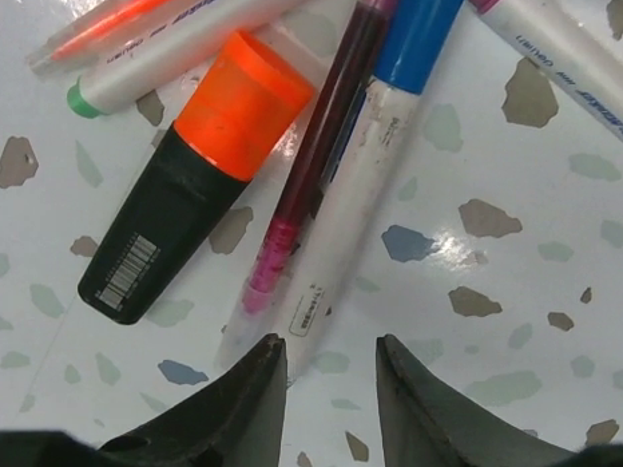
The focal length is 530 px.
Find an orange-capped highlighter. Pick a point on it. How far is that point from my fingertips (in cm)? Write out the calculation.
Where the fingertips would meet: at (329, 346), depth: about 14.9 cm
Orange-capped highlighter: at (241, 107), depth: about 14.1 cm
Forward = object depth - fingertip depth = 14.1 - 14.9 = -0.8 cm
Right of the fingertips: about -2.4 cm
Down from the fingertips: about -6.5 cm
Total distance = sqrt(forward^2 + right^2 + down^2) = sqrt((-0.8)^2 + (-2.4)^2 + (-6.5)^2) = 7.0 cm
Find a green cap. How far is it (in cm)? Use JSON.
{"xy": [80, 107], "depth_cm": 15.1}
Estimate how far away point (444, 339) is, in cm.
19.1
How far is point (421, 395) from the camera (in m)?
0.097
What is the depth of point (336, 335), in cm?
19.4
